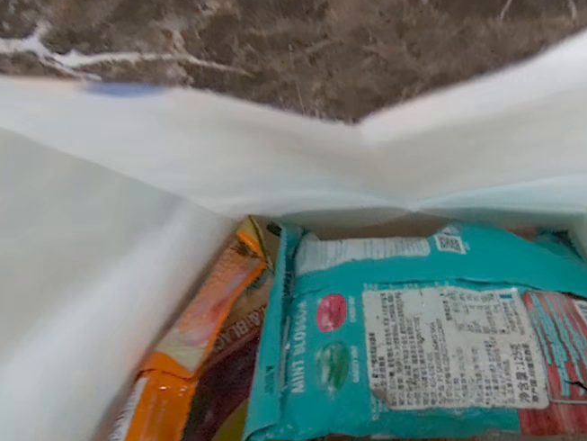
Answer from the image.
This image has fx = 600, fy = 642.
spatial distance the surface at (477, 22) to the surface at (391, 274) (inches)	7
z offset the surface at (477, 22) from the surface at (173, 307) (inches)	4
the surface at (115, 433) distance from lens (inches)	8
the surface at (55, 23) depth estimate (inches)	16
the surface at (576, 347) range from camera (inches)	8
the surface at (576, 347) → the surface at (55, 23) length (inches)	14
